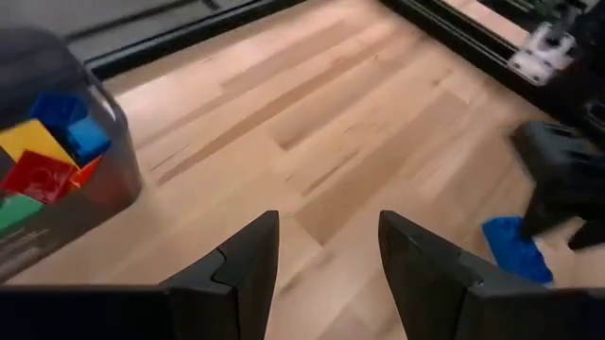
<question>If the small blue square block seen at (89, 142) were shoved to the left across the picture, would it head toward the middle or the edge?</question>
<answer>the edge</answer>
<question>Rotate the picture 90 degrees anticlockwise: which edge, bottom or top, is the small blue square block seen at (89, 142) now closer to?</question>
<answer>bottom</answer>
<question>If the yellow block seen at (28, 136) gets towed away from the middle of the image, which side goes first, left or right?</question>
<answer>left</answer>
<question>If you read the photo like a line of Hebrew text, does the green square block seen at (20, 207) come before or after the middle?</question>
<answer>after</answer>
